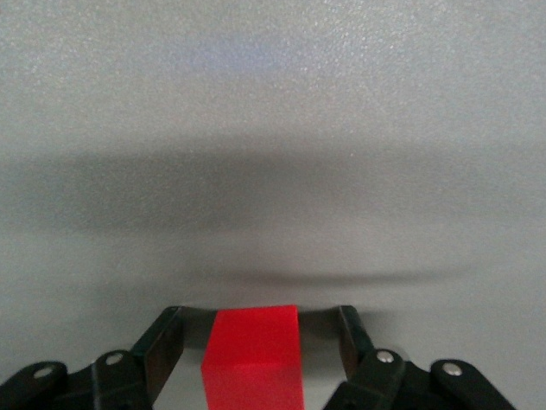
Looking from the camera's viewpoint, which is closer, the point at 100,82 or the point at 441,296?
the point at 100,82

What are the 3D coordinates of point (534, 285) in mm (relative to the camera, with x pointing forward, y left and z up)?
(141, -112, -35)

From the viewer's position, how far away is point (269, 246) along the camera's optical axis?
136 mm

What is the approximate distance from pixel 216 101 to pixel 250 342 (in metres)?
0.09

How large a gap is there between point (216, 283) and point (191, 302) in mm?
14

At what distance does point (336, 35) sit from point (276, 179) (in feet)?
0.18

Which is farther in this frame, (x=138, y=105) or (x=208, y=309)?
(x=208, y=309)

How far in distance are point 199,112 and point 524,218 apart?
135mm

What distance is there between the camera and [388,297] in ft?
0.47

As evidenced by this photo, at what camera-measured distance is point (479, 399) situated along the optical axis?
8.8 cm

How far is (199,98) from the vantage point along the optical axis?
0.12 meters

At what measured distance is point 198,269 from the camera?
0.455 ft

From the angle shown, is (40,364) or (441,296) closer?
(40,364)

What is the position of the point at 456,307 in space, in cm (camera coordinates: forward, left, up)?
(14.3, -8.0, -4.4)

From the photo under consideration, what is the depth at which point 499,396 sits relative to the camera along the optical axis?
0.09 metres

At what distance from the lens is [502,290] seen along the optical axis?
14.1 cm

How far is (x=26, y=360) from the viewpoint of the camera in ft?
0.49

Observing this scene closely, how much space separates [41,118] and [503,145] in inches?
6.84

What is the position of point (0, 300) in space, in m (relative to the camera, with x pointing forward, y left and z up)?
(0.142, 0.116, -0.041)

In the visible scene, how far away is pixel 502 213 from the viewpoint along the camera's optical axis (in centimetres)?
13.3

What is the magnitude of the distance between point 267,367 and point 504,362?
4.52 inches
